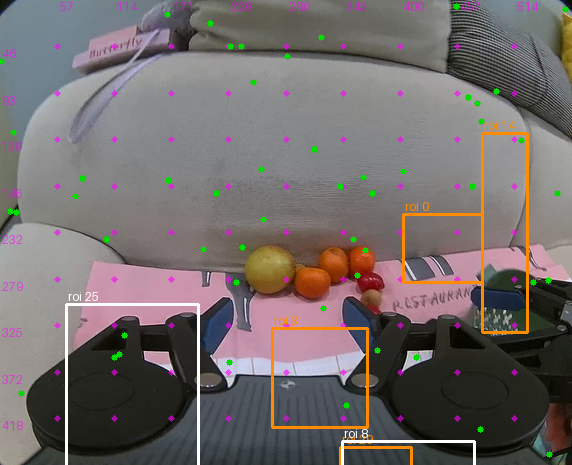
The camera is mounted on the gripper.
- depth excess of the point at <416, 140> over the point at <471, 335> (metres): 0.236
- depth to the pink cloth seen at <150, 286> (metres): 0.322
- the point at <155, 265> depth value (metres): 0.375
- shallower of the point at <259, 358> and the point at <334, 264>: point at <259, 358>
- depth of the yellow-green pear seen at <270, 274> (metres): 0.320
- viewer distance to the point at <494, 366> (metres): 0.052
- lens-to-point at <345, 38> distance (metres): 0.273
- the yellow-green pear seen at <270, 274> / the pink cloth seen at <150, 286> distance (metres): 0.165
